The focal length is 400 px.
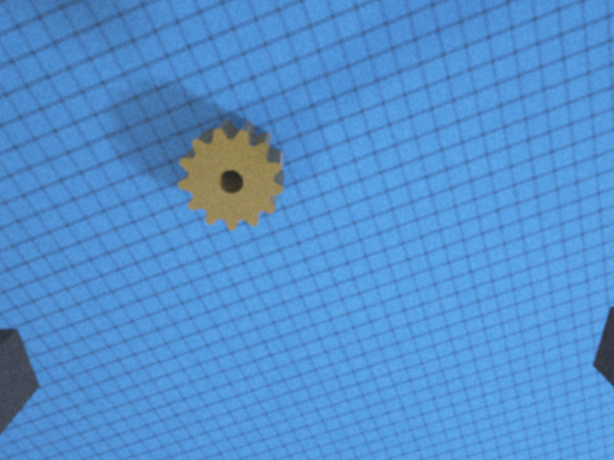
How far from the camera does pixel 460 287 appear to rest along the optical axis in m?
0.175

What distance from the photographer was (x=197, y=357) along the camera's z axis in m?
0.184

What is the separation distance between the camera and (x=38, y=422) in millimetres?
195

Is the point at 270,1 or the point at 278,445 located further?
the point at 278,445

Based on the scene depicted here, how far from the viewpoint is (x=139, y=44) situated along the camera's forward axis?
0.134 m

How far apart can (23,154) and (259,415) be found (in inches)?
5.96

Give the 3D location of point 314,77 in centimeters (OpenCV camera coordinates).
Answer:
(0.3, -5.3, 14.0)

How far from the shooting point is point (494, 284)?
175mm

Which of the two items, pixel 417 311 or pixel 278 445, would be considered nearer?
pixel 417 311

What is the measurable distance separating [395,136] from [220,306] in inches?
3.96

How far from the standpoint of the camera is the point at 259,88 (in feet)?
0.463

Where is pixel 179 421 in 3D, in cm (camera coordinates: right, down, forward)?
(-6.2, 9.4, 19.8)

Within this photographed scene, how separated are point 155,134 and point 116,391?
12.3 cm

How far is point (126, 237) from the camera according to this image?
0.526 feet

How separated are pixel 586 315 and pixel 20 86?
24.6cm

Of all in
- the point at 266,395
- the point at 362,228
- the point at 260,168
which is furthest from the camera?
the point at 266,395

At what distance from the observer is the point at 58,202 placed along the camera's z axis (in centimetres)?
15.4

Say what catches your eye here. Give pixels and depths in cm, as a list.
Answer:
- gear (227,187): 13.8 cm
